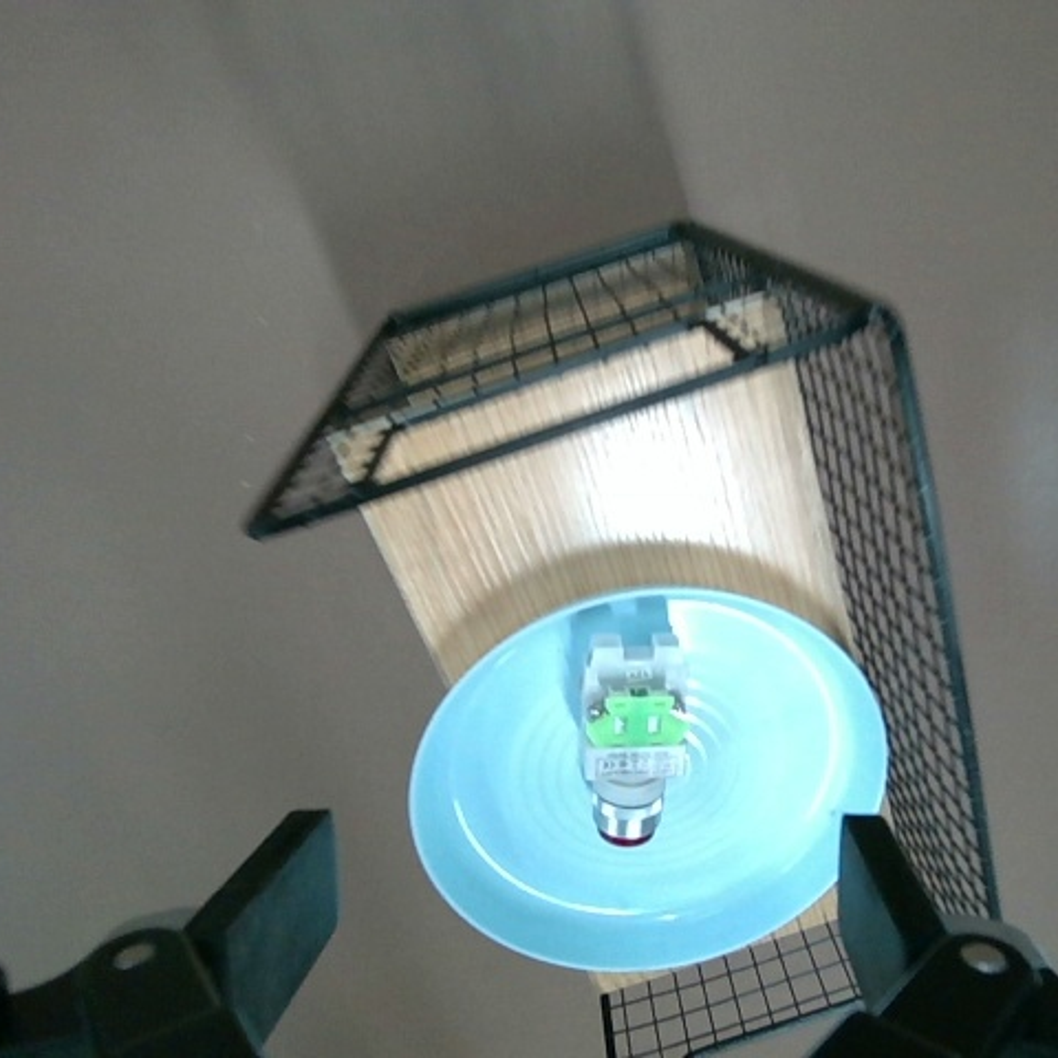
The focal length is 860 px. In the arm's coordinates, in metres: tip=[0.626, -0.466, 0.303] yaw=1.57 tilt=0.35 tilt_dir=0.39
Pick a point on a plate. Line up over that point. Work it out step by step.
Plate: at (790, 754)
Going straight down, the gripper lands at: (552, 548)
Gap right in the image ≈ 0.088 m
Gap up in the image ≈ -0.093 m
Image right, in the arm's axes = (cos(yaw), sin(yaw)) = (cos(1.57), sin(1.57)) = (0.001, 1.000)
Image up, in the arm's axes = (-sin(yaw), cos(yaw)) = (-1.000, 0.001)
Move = gap right * image right + gap up * image up = 0.088 * (0.001, 1.000) + (-0.093) * (-1.000, 0.001) = (0.093, 0.088) m
Goal = tip + move = (0.626, -0.466) + (0.093, 0.088) = (0.719, -0.378) m
Distance to move = sqrt(0.093^2 + 0.088^2) = 0.128 m
Lined up already (within 0.02 m)? 0.128 >= 0.02, so no
